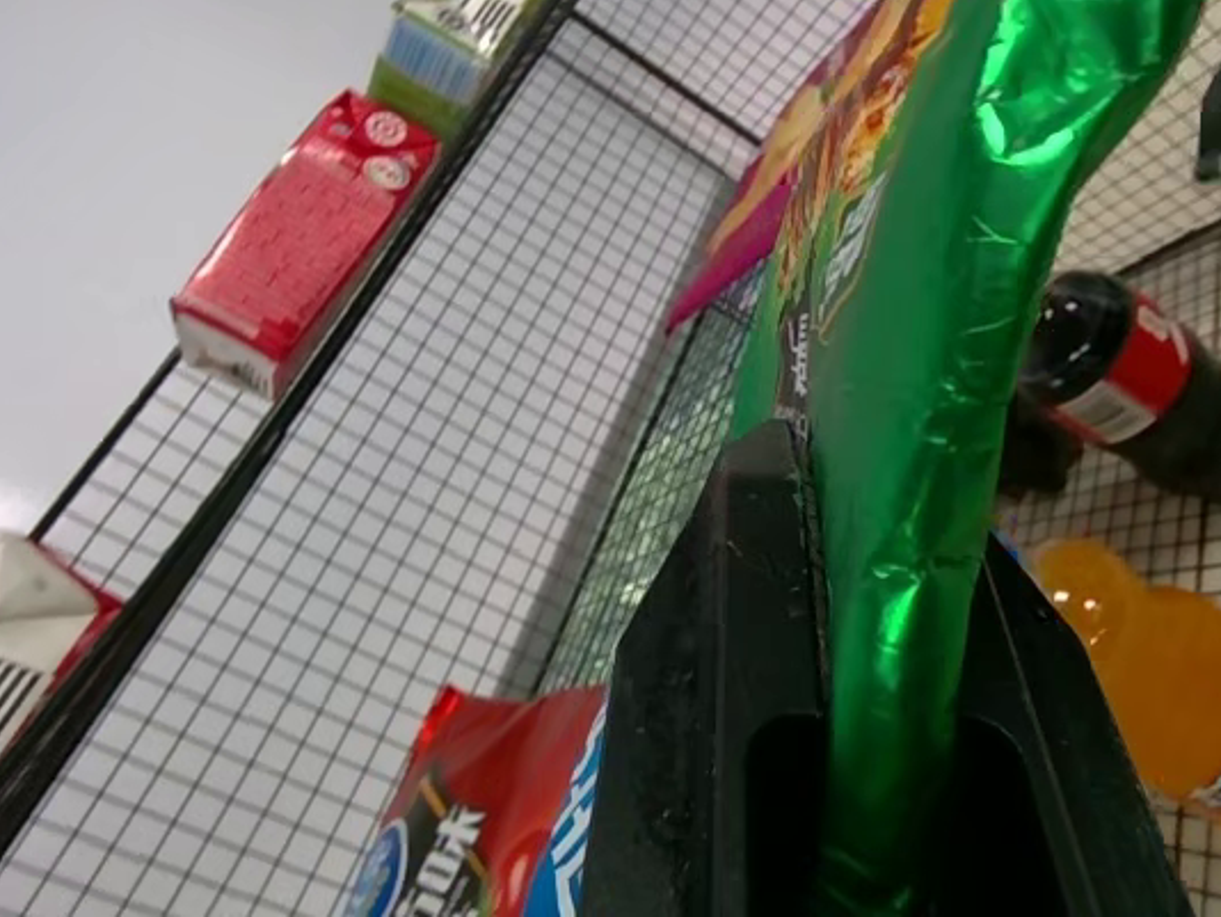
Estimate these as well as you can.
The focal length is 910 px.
What's the end-to-end length of the small carton at pixel (254, 309)?
(A) 6.3 centimeters
(B) 11.2 centimeters
B
Between the small carton at pixel (254, 309) and the green foil, which is at greater depth?
(A) the small carton
(B) the green foil
A
For my lab report, what is the width of the small carton at pixel (254, 309)?
(A) 8.9 centimeters
(B) 18.4 centimeters
(C) 4.3 centimeters
C
What distance is there between the green foil at pixel (1041, 99) and the small carton at pixel (254, 309)?
(A) 28.9 centimeters
(B) 50.2 centimeters
A
